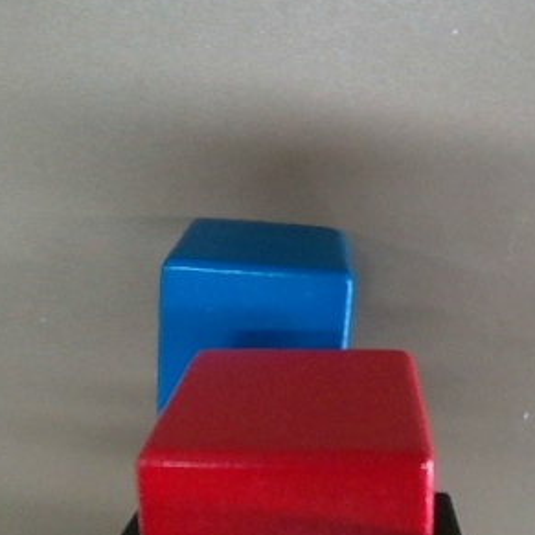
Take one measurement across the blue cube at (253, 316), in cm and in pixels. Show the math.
Real span ≈ 5.0 cm
Endpoints: (159, 316), (352, 316)
Span in pixels = 352 − 159 = 193 px
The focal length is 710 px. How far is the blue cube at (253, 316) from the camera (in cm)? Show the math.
Depth = focal length × real span / span in pixels = 710 × 5.0 / 193 = 18.4 cm
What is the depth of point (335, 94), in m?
0.215
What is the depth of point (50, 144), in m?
0.215
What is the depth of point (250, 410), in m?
0.137
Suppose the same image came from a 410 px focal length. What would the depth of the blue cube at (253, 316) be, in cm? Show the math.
Depth = focal length × real span / span in pixels = 410 × 5.0 / 193 = 10.6 cm
